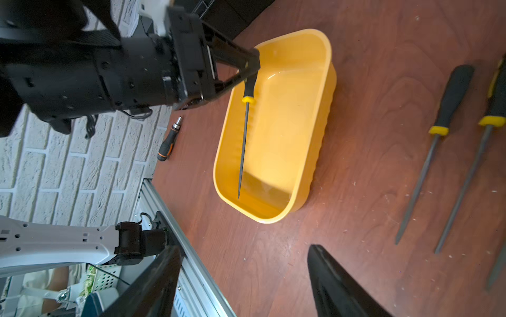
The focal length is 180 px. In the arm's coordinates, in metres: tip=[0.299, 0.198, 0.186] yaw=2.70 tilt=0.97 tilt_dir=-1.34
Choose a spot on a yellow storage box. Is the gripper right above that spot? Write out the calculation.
Yellow storage box: at (296, 82)
Going straight down, the gripper lands at: (340, 226)
Error right in the picture ~ -0.044 m
Error up in the picture ~ 0.208 m
Picture right, in the arm's axes = (cos(yaw), sin(yaw)) = (cos(2.70), sin(2.70)) = (-0.904, 0.427)
Picture up, in the arm's axes = (-sin(yaw), cos(yaw)) = (-0.427, -0.904)
Move = error right * picture right + error up * picture up = -0.044 * (-0.904, 0.427) + 0.208 * (-0.427, -0.904) = (-0.049, -0.207) m
Goal = tip + move = (0.299, 0.198) + (-0.049, -0.207) = (0.250, -0.009) m
Length of the move = sqrt((-0.049)**2 + (-0.207)**2) = 0.213 m
Lined up (within 0.02 m)? 0.213 >= 0.02, so no
